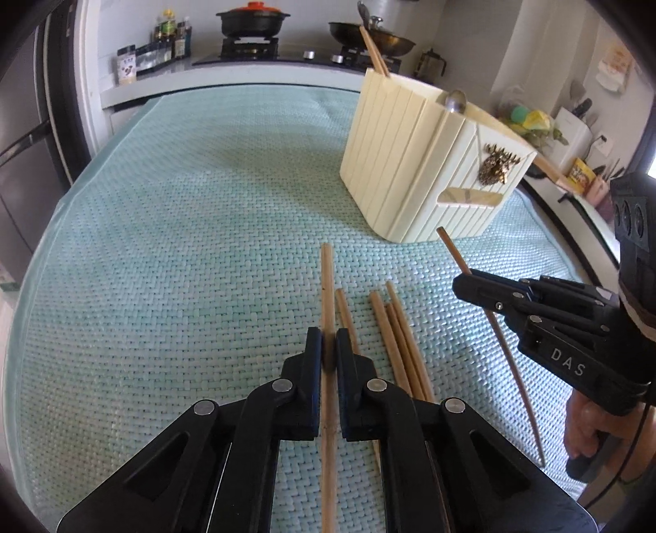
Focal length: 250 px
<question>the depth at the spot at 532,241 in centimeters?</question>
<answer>30 centimeters</answer>
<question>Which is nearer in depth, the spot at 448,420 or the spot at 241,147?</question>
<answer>the spot at 448,420</answer>
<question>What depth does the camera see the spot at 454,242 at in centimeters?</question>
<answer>24 centimeters</answer>
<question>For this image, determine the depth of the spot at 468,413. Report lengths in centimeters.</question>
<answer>6 centimeters</answer>
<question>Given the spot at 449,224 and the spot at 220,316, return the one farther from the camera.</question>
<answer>the spot at 449,224</answer>
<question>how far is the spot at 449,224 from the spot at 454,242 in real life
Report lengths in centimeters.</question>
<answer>3 centimeters</answer>
